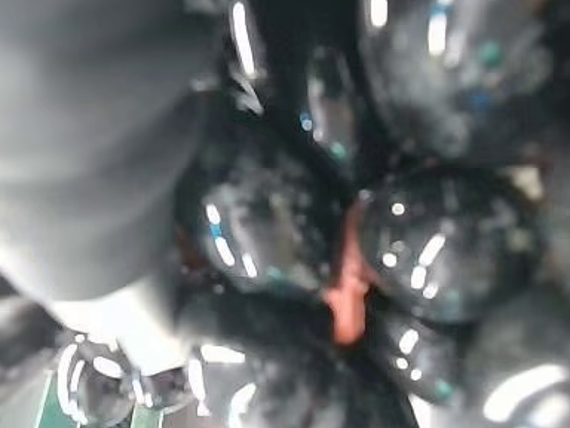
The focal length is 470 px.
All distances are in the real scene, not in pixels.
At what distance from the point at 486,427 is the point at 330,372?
0.025 metres

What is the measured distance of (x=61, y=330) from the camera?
0.093 metres

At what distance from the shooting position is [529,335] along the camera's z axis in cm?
7.4

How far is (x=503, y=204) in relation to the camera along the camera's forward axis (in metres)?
0.075

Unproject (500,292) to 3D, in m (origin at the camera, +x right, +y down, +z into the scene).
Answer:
(0.034, 0.012, 0.076)

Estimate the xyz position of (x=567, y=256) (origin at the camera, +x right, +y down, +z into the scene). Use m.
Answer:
(0.038, 0.006, 0.068)

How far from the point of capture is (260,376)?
0.245ft

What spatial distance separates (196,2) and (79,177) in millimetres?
39

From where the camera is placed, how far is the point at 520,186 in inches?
3.00

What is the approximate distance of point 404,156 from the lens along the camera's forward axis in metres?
0.081

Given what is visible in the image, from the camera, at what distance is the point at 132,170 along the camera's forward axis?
63 millimetres

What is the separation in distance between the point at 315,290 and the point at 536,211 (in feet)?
0.117

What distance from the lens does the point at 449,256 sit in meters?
0.074

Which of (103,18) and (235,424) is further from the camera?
(235,424)

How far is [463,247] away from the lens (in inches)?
2.90

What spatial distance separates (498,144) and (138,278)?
5.8cm

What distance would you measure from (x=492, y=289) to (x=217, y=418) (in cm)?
5.0

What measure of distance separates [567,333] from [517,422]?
0.015 metres

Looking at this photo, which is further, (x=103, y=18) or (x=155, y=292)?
(x=155, y=292)

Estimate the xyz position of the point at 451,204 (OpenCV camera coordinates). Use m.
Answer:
(0.026, -0.001, 0.075)

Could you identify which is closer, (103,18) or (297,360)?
(103,18)
